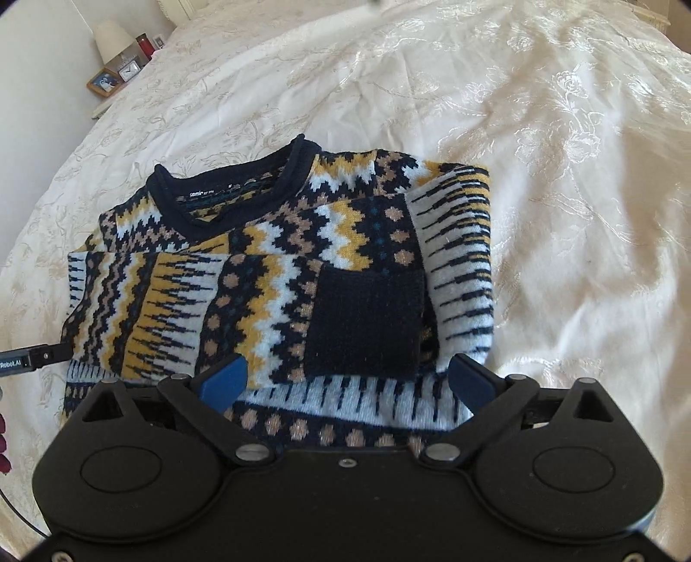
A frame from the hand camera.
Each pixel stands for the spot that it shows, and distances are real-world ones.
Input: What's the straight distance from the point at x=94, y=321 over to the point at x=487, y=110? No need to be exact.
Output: roughly 45 cm
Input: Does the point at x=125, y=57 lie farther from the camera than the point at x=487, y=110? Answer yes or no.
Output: yes
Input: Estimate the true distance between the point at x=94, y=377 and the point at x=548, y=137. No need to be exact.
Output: roughly 48 cm
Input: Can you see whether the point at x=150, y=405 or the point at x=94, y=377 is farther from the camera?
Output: the point at x=94, y=377
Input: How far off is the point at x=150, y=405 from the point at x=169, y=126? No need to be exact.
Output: roughly 52 cm
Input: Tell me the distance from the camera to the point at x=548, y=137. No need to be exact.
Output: roughly 22 cm
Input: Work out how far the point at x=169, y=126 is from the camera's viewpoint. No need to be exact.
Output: roughly 42 cm
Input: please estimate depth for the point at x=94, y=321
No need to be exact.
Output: roughly 26 cm
